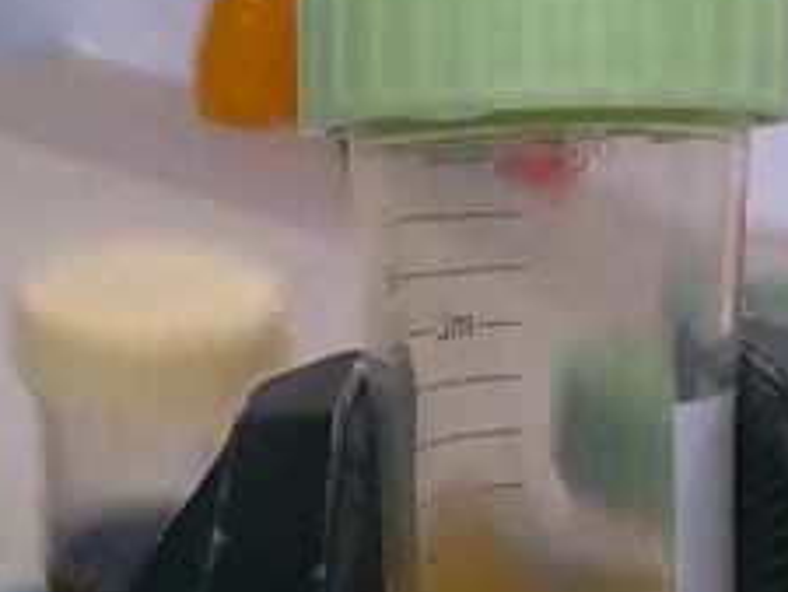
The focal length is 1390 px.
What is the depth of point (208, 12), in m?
0.770
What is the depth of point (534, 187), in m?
0.089
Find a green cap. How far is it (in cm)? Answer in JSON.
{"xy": [572, 8], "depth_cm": 8.4}
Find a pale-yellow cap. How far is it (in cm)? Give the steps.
Location: (131, 324)
Opposite edges: (15, 329), (285, 329)
Apparent span = 285 - 15 = 270 px
Real span ≈ 3.3 cm
Depth = focal length × real span / apparent span = 1390 × 3.3 / 270 = 17.0 cm
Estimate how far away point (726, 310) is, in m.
0.093
